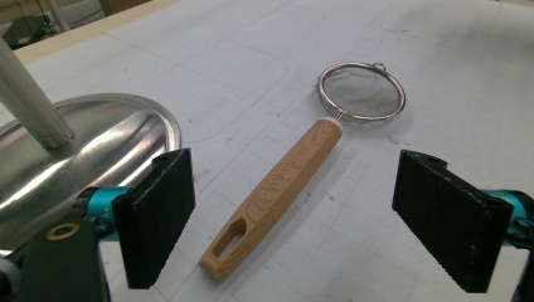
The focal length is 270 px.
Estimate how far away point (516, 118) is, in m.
0.224
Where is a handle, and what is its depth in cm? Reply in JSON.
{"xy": [277, 194], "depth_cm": 15.0}
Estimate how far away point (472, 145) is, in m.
0.202
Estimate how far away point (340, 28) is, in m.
0.339
